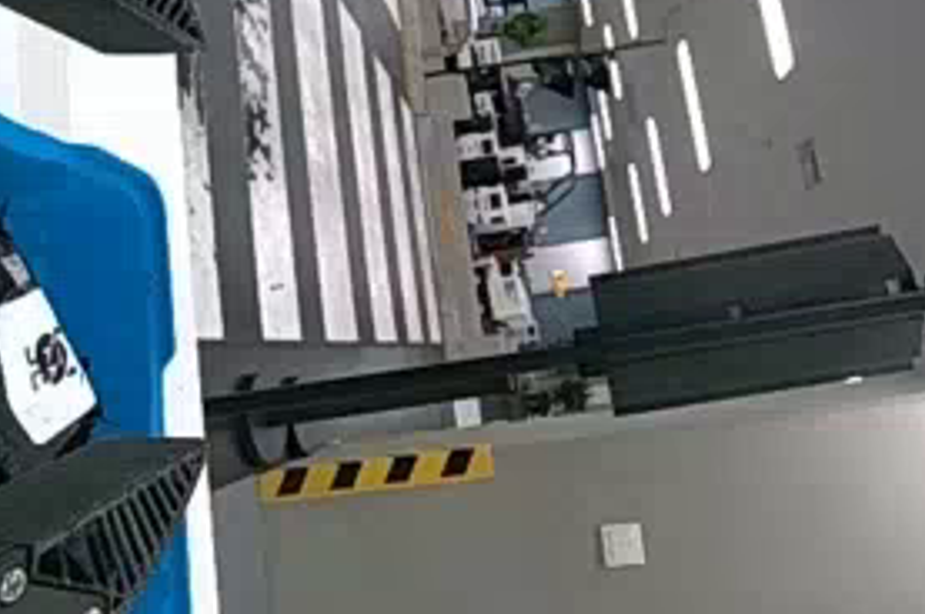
Looking at the white label @ x=45, y=372, how wide is it, in cm? Round it. Just the number. 4
What is the true length of the white label @ x=45, y=372, not its size in pixels, in cm? Round it. Just the number. 7
How far does the camera sit from the white label @ x=45, y=372, in cm? Round it. Just the number. 34
